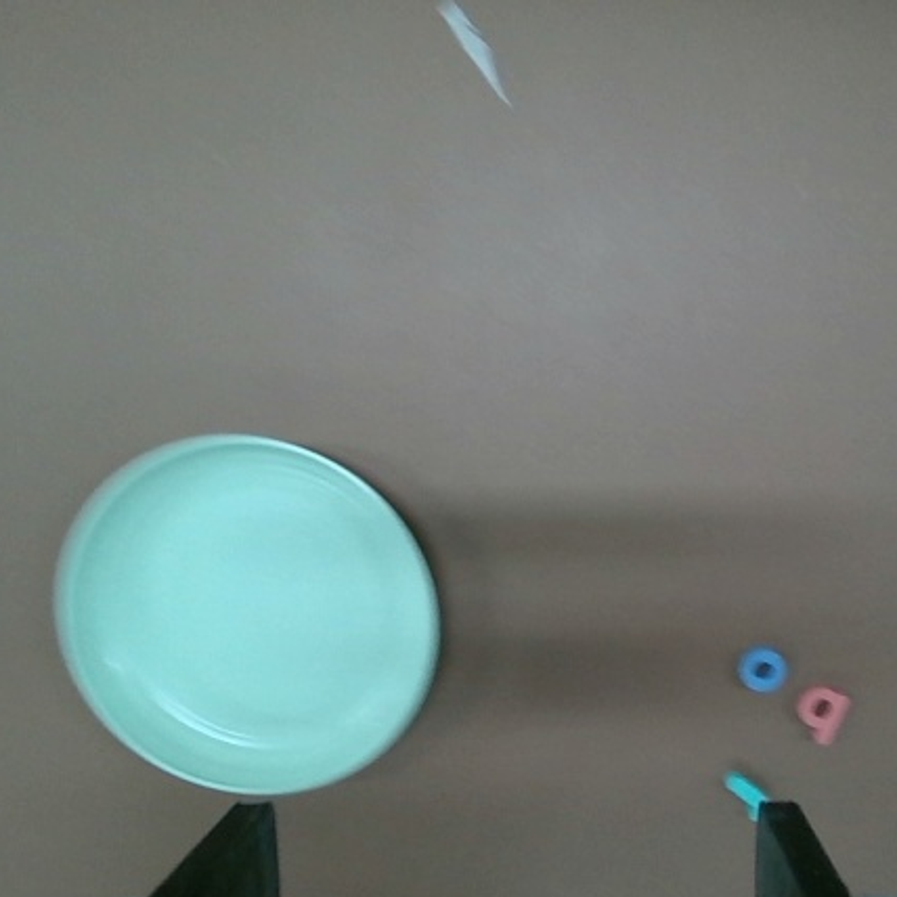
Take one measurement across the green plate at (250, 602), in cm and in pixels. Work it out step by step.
True size ≈ 20.0 cm
Opposite edges: (55, 616), (436, 616)
Apparent size = 436 - 55 = 381 px
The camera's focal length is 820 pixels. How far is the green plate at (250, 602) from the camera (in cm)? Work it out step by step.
Distance from the camera = focal length × true size / apparent size = 820 × 20.0 / 381 = 43.0 cm
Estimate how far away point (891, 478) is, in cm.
45.0
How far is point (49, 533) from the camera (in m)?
0.446
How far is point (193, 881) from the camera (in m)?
0.120
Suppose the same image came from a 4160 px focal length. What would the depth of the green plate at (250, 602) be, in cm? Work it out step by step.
Distance from the camera = focal length × true size / apparent size = 4160 × 20.0 / 381 = 218.4 cm
